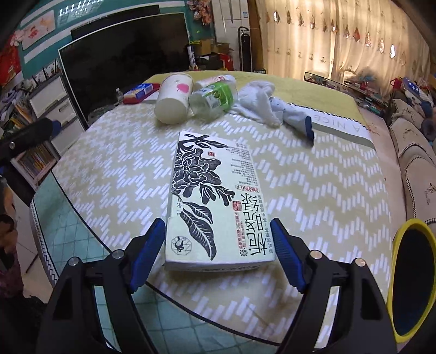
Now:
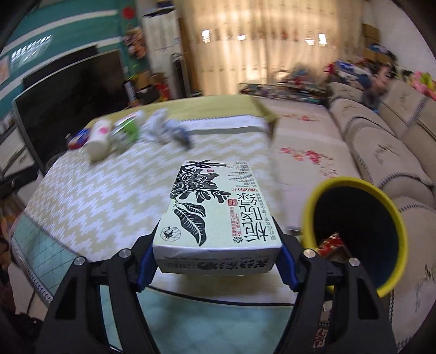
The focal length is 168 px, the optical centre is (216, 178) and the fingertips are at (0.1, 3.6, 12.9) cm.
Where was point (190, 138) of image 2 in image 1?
[313, 133]
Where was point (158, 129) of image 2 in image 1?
[267, 107]
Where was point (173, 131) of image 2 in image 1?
[287, 115]
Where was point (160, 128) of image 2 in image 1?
[269, 106]
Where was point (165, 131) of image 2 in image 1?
[272, 112]
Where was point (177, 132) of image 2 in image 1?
[297, 120]
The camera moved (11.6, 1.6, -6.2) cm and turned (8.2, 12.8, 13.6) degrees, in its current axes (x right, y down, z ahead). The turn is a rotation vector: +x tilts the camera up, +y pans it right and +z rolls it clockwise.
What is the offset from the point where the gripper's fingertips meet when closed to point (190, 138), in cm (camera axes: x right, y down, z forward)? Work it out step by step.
Match in image 1: (313, 133)
Lens distortion: too large to triangulate
Estimated depth ≈ 31.7 cm
Right of the camera ≈ -5.0 cm
Down from the camera ≈ -7.8 cm
Offset = (right, down, depth) - fingertips = (-5.0, -7.8, 31.7) - (0.1, 3.6, 12.9) = (-5.1, -11.4, 18.8) cm
Between the fingers? no
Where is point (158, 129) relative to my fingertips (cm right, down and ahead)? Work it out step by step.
Match in image 1: (267, 107)
Lens distortion: too large to triangulate
Estimated depth ≈ 31.5 cm
Right of the camera ≈ -11.7 cm
Down from the camera ≈ -9.9 cm
Offset = (right, down, depth) - fingertips = (-11.7, -9.9, 31.5) - (0.1, 3.6, 12.9) = (-11.8, -13.5, 18.6) cm
Between the fingers? no
